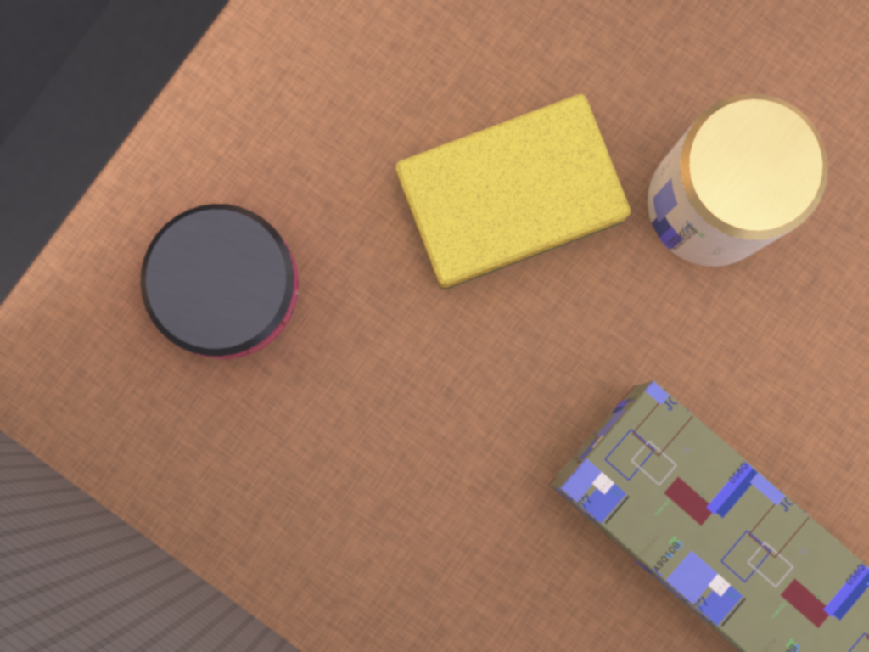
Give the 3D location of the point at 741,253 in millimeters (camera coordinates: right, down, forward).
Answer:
(164, -39, 720)

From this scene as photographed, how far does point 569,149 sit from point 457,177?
0.064 meters

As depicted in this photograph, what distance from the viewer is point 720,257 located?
0.735m

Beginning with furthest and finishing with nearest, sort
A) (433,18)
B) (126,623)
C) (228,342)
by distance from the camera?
1. (433,18)
2. (228,342)
3. (126,623)

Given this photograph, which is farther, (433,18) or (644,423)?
(433,18)

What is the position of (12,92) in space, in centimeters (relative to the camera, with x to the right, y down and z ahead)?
(-45.1, -24.9, 143.9)

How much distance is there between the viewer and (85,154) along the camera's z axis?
4.916ft

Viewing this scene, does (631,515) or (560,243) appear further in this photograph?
(560,243)

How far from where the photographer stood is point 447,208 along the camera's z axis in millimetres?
750

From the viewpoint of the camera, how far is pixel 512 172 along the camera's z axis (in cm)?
75.2

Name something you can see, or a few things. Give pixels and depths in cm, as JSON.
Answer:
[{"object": "sponge", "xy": [512, 191], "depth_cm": 75.1}]

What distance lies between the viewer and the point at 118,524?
74.3 centimetres

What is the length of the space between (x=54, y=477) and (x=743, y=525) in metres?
0.373

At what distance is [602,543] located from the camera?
0.761m

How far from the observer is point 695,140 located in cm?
66.9

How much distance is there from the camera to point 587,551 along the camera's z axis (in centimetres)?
76.0

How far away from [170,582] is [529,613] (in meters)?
0.202

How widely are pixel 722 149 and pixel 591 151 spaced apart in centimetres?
10.1
